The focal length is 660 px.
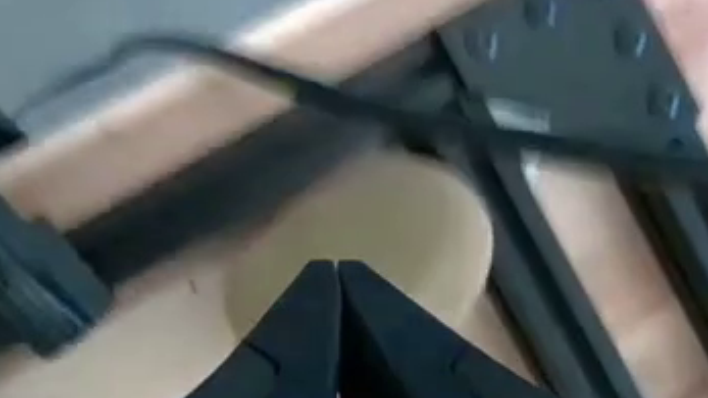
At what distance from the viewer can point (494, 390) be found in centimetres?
6.7

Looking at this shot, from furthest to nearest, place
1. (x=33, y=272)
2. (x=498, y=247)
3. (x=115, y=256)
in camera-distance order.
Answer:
(x=498, y=247)
(x=115, y=256)
(x=33, y=272)

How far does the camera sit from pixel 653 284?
0.228 m

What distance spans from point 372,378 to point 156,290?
122 mm

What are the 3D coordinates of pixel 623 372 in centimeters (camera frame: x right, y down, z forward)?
(7.6, 5.0, 20.2)

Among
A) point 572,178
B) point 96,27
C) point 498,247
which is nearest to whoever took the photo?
point 498,247

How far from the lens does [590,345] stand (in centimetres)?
19.9

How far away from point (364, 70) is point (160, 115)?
0.194ft

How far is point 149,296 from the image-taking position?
0.187 m

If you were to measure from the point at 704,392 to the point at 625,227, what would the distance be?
0.061m

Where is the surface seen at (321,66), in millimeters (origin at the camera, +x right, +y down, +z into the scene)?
(-10, -39, 194)

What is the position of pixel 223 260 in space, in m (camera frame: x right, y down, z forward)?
(-0.038, 0.018, 0.192)

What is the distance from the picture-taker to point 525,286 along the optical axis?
0.197 metres

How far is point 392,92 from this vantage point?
18.6 cm

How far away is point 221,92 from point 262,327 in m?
0.120

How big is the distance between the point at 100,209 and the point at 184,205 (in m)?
0.024

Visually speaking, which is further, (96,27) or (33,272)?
(96,27)

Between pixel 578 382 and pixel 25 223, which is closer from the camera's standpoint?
pixel 25 223

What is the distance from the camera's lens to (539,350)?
201 mm

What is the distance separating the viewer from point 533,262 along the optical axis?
0.647 feet

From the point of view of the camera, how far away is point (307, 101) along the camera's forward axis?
183mm

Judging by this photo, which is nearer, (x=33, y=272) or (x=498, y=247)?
(x=33, y=272)

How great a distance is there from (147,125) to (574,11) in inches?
4.86
